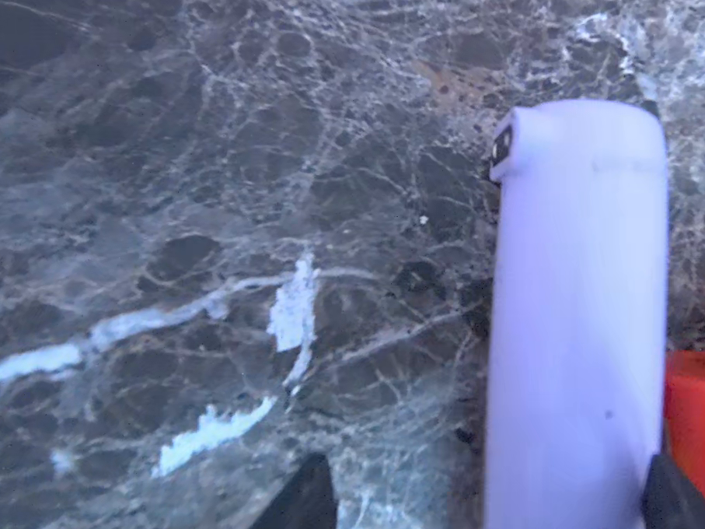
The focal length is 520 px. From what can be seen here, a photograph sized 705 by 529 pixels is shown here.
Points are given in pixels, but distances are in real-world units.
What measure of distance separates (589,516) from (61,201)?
131 mm

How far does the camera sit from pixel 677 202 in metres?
0.120

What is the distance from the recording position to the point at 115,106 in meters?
0.140

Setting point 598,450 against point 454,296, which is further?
point 454,296

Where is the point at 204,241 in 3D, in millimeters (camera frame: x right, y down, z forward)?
(-33, -6, 138)

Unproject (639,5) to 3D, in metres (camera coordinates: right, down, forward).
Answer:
(0.075, -0.064, 0.118)

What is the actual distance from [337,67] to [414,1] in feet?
0.083

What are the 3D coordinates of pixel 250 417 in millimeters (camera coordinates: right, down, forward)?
(-22, 32, 139)

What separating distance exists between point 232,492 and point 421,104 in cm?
9.7

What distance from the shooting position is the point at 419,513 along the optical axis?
0.135 metres

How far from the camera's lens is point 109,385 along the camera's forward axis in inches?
5.66

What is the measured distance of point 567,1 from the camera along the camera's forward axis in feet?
0.396

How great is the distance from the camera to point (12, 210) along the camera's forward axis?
0.145 metres

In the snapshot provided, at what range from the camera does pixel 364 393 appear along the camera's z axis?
0.443ft

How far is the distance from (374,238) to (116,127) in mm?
66

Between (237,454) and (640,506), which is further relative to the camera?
(237,454)

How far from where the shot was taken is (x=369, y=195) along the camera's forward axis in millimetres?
132

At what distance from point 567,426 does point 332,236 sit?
0.069m

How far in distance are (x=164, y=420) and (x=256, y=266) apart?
38 mm

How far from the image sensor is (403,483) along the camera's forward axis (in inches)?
5.32

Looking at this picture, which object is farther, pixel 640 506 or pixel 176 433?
pixel 176 433
